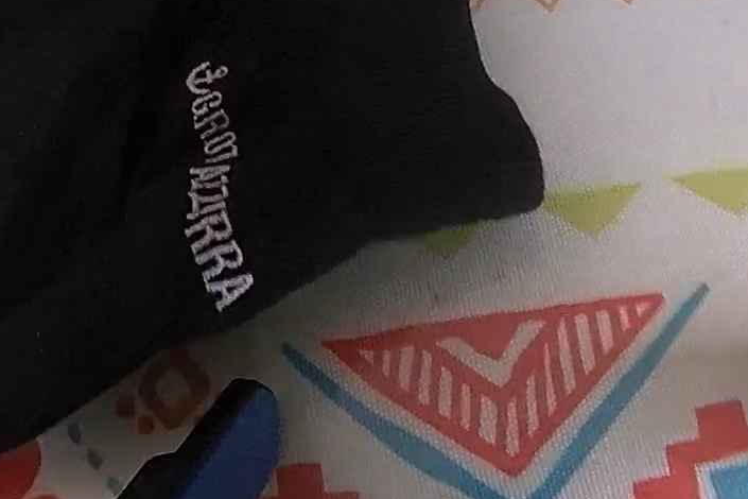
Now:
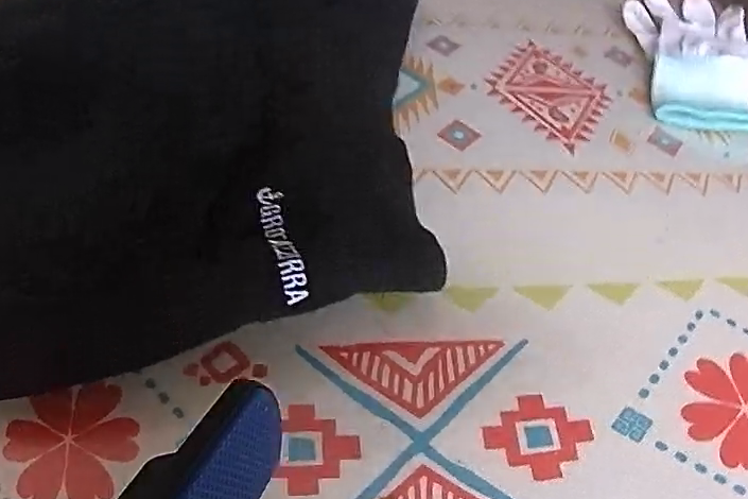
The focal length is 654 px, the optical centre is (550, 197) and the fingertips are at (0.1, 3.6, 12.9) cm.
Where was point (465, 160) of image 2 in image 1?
out of view
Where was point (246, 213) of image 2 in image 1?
[181, 120]
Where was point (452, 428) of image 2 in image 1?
[576, 490]
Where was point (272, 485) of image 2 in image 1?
out of view
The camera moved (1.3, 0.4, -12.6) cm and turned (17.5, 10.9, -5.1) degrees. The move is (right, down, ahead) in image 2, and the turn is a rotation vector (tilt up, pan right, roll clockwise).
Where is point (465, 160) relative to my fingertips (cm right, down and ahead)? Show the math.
In image 1: out of view, so can't triangulate
Estimated depth ≈ 31.9 cm
Right of the camera = (x − centre x) × depth ÷ focal length = (465 − 550) × 31.9 ÷ 654 = -4.1 cm
Down from the camera = (y − centre y) × depth ÷ focal length = (160 − 197) × 31.9 ÷ 654 = -1.8 cm
From the fingertips = (right, down, depth) − fingertips = (-4.1, -1.8, 31.9) − (0.1, 3.6, 12.9) = (-4.2, -5.4, 19.0) cm
Between the fingers? no
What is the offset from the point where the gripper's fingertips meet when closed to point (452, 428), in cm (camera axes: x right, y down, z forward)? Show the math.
In image 1: (576, 490)
Lens distortion: large, but it mostly cancels out here
Without the rotation = (576, 490) rotated by (-17.5, -10.9, 5.1) degrees = (398, 782)
Disparity in y = 782 − 428 = 354 px
Pixels from centre = 782 − 197 = 585 px
Depth = (focal length × move down − pixels from centre × move ahead) ÷ disparity = (654 × 0.4 − 585 × (-12.6)) ÷ 354 = (261.6 − (-7371)) ÷ 354 = 7632.6 ÷ 354 = 21.6 cm
Right of the camera ≈ -3.4 cm
Down from the camera ≈ 8.0 cm
From the fingertips = (right, down, depth) − fingertips = (-3.4, 8.0, 21.6) − (0.1, 3.6, 12.9) = (-3.5, 4.4, 8.7) cm
Between the fingers? no
